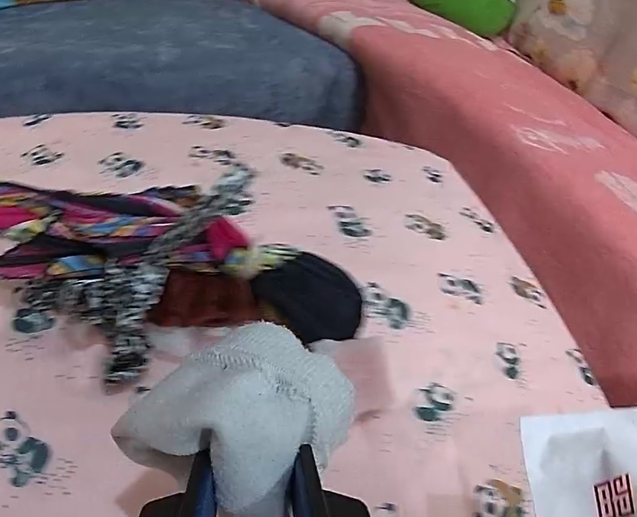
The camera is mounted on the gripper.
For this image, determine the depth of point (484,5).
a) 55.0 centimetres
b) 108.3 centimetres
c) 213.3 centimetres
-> b)
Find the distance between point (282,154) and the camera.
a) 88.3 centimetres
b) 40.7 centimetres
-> b)
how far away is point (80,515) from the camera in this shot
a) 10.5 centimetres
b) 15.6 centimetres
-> b)
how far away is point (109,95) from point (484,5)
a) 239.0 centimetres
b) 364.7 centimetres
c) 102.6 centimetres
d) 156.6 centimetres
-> c)
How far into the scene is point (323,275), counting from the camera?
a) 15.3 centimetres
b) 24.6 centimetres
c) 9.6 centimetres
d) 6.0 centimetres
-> b)
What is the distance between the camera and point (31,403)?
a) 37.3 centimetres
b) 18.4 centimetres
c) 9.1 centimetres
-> b)
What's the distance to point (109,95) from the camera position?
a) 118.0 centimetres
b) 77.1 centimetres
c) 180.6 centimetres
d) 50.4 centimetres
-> d)
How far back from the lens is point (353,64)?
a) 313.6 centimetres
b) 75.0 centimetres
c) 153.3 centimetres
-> b)
